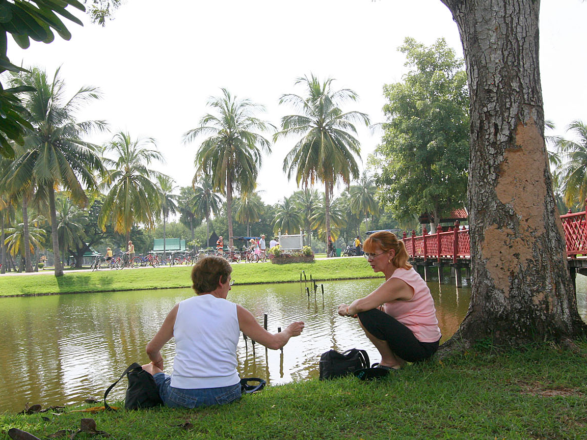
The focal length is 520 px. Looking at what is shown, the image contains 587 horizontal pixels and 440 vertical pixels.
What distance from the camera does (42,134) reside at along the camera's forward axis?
2759cm

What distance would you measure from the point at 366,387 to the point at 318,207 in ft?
225

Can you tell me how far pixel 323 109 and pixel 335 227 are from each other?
3639 centimetres

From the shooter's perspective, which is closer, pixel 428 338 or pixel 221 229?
pixel 428 338

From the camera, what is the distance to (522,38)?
5150mm

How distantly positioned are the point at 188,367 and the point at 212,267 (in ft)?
2.33

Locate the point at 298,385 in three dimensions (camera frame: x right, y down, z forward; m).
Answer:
(0.05, 1.45, 4.59)

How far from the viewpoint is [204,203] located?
65685mm

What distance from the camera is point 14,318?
15568mm

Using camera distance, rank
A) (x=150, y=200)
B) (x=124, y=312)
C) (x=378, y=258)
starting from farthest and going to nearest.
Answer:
(x=150, y=200), (x=124, y=312), (x=378, y=258)

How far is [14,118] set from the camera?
3.43m

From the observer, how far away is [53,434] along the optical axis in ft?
10.9

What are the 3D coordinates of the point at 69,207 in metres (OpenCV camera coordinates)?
(-22.53, -1.25, 52.40)

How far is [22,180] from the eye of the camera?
86.8 ft

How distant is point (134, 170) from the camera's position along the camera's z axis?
32.7 metres

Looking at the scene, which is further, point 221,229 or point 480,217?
point 221,229

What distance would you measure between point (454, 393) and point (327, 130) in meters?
30.3

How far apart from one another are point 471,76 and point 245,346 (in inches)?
221

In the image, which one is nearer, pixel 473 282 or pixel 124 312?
pixel 473 282

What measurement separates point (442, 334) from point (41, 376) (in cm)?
690

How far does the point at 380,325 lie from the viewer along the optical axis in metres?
4.25

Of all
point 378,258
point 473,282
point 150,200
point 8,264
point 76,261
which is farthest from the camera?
point 8,264

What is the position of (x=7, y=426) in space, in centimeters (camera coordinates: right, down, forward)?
(-211, 152, 385)
